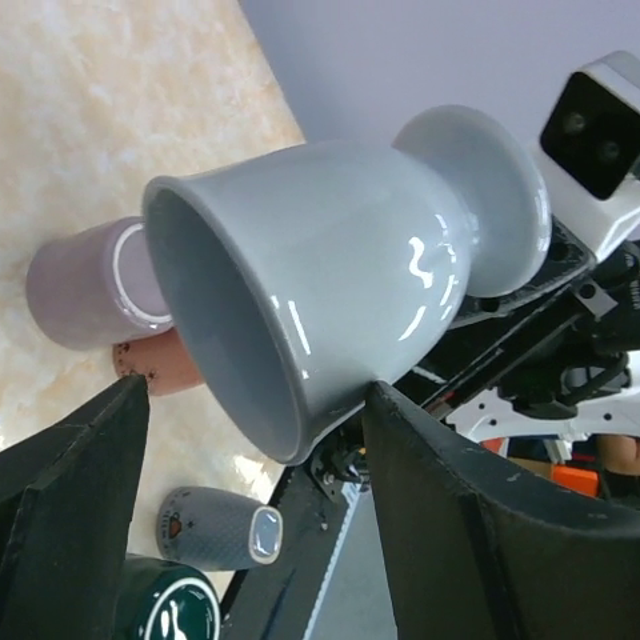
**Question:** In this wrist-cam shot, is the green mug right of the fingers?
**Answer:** no

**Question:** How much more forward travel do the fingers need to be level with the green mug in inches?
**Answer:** 0.5 inches

